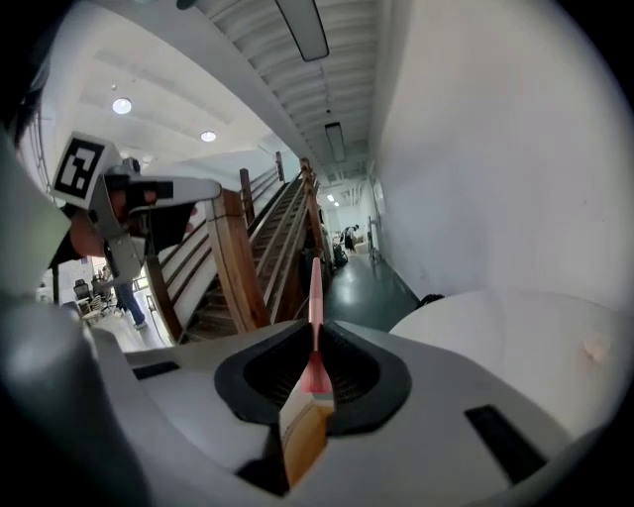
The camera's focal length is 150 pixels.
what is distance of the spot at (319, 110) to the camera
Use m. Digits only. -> 1.59
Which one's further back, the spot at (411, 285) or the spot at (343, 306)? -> spot at (343, 306)
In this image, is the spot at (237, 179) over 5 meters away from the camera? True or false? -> false
